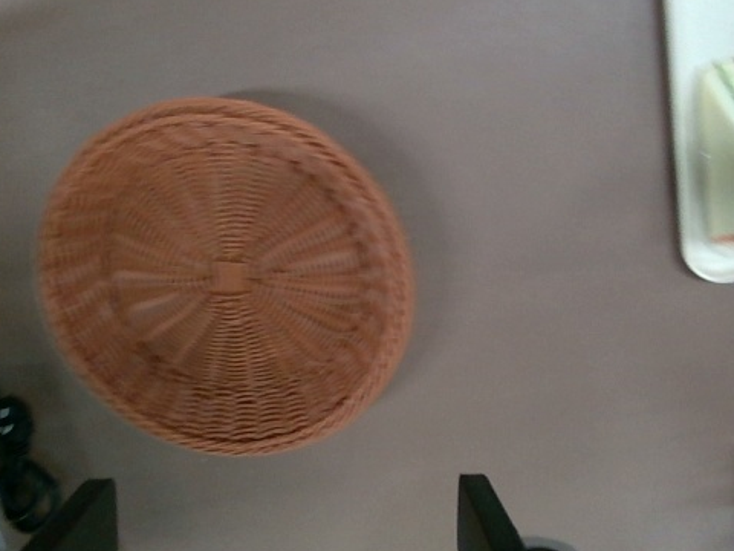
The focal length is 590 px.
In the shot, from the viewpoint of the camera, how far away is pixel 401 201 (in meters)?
0.48

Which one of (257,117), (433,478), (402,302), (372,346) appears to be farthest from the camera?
(433,478)

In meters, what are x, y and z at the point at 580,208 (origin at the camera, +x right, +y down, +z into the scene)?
(0.174, -0.055, 0.480)

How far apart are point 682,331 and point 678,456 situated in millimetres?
128

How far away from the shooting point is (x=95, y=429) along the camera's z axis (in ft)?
1.88

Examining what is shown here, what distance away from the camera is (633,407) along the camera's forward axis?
21.22 inches

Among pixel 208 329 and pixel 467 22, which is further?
pixel 208 329

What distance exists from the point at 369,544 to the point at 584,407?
25.3 cm

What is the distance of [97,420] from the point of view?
22.41 inches

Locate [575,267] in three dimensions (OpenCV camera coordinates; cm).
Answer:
(17.6, -0.7, 49.7)

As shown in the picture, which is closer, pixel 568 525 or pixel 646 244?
pixel 646 244

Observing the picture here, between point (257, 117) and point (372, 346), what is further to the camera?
point (372, 346)

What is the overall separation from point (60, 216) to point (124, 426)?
225 mm

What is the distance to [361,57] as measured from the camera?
17.61 inches

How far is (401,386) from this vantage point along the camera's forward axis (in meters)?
0.54

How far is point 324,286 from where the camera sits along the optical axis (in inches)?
19.53

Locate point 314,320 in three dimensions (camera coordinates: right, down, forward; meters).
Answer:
(-0.045, 0.038, 0.507)

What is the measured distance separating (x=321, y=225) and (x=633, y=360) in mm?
299

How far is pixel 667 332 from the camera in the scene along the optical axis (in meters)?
0.51

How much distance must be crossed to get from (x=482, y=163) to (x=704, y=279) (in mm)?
214

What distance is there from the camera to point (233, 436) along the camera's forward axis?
0.51 meters

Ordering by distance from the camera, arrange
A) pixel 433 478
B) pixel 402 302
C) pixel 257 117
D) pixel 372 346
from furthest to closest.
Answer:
pixel 433 478
pixel 372 346
pixel 402 302
pixel 257 117

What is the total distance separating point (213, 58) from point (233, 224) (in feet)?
0.42
